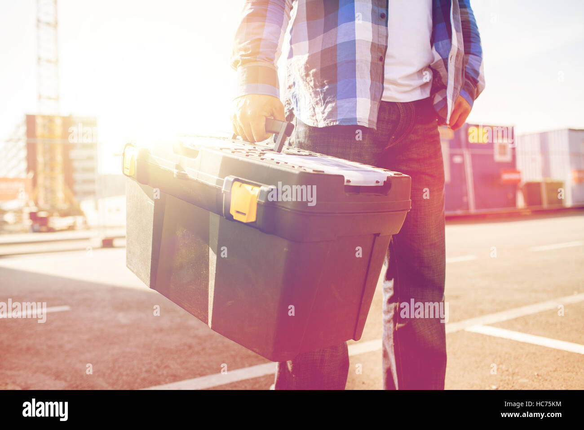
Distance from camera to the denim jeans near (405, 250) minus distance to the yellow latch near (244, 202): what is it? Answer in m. 0.39 metres.
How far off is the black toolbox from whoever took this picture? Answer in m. 1.04 metres.
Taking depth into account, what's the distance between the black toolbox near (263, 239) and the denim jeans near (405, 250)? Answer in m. 0.51 metres.
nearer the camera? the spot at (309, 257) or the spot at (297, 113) The spot at (309, 257).
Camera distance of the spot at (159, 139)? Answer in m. 1.24 metres.
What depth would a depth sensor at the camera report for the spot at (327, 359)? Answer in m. 1.25 metres.
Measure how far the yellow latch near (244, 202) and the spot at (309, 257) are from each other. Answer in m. 0.16 metres.
